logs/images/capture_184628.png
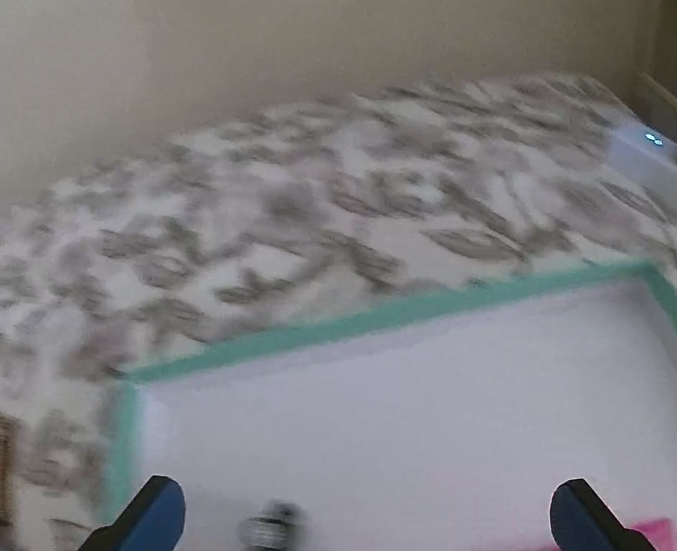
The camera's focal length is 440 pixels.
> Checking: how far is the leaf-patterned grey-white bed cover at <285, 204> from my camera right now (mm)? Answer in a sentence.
That's 328 mm.
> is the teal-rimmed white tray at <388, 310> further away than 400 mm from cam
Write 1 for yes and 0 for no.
0
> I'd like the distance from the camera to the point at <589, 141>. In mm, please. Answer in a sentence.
It's about 331 mm away.
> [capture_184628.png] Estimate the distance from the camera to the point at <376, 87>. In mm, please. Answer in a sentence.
The point at <376, 87> sits about 455 mm away.
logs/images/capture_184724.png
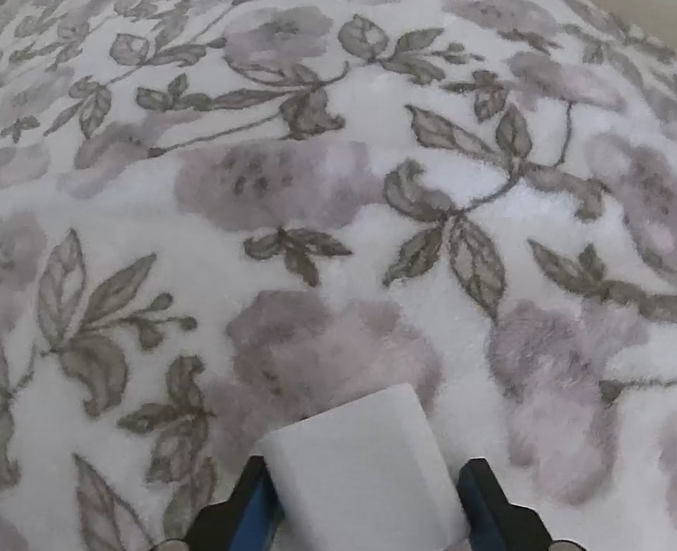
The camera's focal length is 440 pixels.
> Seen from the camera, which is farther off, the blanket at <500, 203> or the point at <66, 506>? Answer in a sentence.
The blanket at <500, 203> is further away.
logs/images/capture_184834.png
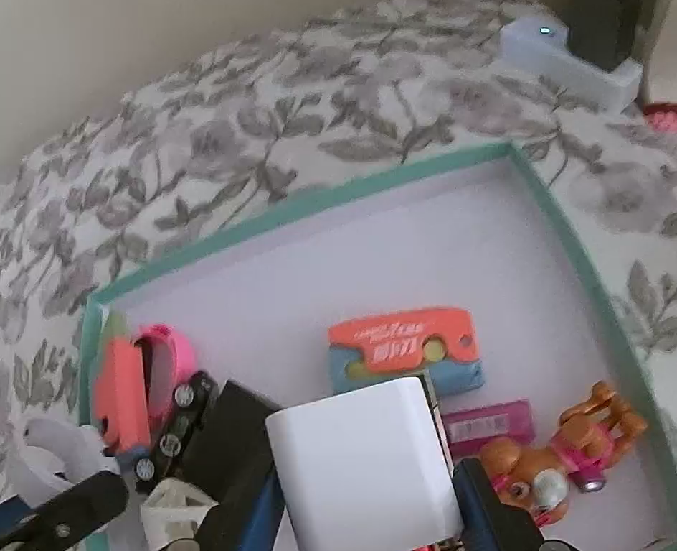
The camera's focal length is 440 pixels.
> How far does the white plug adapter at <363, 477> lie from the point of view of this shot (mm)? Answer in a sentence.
I'd say 94 mm.
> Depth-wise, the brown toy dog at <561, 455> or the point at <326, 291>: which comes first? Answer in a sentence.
The closer one is the brown toy dog at <561, 455>.
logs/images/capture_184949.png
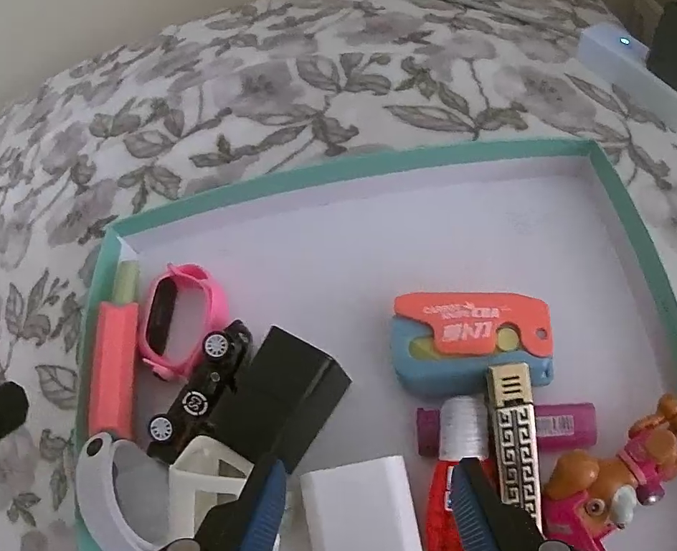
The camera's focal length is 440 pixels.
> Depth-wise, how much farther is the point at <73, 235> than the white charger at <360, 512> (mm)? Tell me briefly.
By about 151 mm.
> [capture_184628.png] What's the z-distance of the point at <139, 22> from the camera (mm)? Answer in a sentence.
I'd say 416 mm.
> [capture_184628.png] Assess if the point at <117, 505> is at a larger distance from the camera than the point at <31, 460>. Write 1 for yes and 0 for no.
0
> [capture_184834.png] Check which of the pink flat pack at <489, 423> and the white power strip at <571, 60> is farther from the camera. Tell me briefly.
Probably the white power strip.
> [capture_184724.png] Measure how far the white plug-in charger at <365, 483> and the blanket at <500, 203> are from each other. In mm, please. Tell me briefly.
~112 mm
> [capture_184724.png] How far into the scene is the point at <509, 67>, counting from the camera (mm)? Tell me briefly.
200 mm.
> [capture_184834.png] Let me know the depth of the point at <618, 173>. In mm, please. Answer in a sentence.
I'd estimate 244 mm.
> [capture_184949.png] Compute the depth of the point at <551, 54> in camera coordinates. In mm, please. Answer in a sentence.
It's 306 mm away.
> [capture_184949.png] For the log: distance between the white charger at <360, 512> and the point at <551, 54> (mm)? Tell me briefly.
Best guess: 361 mm.
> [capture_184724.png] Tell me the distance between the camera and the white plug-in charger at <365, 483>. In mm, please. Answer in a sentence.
The white plug-in charger at <365, 483> sits about 93 mm away.
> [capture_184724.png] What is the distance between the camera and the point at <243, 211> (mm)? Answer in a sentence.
The point at <243, 211> sits about 159 mm away.
